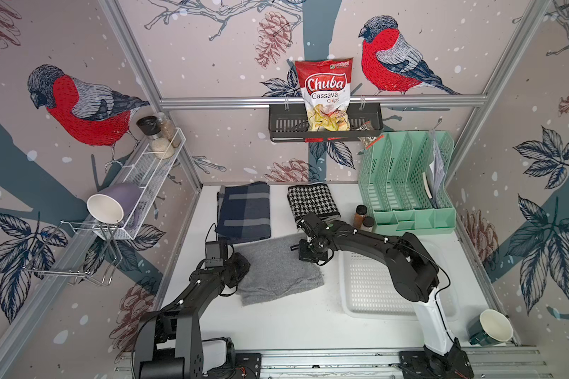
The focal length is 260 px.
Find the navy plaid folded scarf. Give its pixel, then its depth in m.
(246, 207), 1.118 m
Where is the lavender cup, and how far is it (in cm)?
(122, 199), 62.0 cm
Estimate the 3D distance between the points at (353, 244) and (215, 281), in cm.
35.0
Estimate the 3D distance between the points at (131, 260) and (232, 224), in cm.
35.9
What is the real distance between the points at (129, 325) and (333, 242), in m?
0.699
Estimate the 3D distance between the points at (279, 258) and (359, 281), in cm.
30.0
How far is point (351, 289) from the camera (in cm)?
89.6
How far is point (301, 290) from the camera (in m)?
0.884
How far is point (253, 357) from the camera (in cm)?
76.2
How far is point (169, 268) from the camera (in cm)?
101.7
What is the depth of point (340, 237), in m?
0.682
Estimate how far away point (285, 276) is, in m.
0.886
